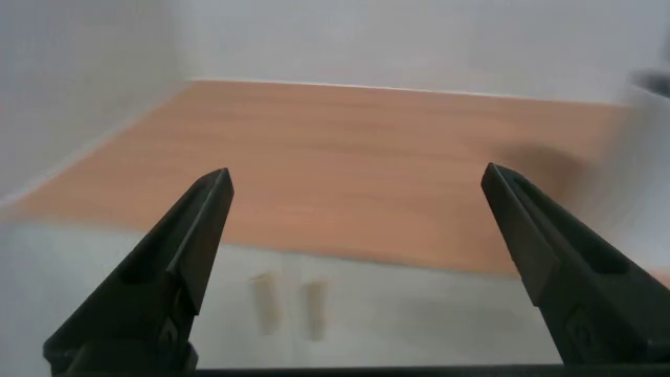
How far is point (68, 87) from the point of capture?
62.2 centimetres

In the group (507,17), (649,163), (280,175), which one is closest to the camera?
(649,163)

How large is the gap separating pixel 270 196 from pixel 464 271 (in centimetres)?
29.7

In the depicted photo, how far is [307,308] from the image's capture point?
55.8cm

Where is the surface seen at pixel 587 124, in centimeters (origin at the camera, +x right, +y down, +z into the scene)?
(60.2, -16.5, 79.8)

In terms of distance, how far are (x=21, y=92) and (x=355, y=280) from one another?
610 millimetres

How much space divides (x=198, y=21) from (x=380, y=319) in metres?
0.85

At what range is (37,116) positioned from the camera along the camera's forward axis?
22.45 inches

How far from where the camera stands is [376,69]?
901 millimetres

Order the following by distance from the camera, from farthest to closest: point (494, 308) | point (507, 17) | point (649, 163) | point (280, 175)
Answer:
point (507, 17) → point (280, 175) → point (494, 308) → point (649, 163)

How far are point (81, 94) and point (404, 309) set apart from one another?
714 mm

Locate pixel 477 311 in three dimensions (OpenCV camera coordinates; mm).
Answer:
(214, 175, 504)

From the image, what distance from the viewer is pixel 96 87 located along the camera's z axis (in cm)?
68.3

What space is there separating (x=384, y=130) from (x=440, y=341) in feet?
1.39

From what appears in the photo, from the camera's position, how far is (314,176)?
58.1 cm

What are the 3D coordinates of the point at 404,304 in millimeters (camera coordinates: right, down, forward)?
(106, 167, 514)

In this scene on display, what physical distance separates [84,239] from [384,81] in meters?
0.76

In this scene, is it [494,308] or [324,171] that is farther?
[324,171]

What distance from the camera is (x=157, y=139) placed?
67.5 centimetres

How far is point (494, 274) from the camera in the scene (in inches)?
16.70

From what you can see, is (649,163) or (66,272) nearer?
(649,163)

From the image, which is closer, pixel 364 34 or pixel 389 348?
pixel 389 348

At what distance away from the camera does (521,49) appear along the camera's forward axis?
2.717ft
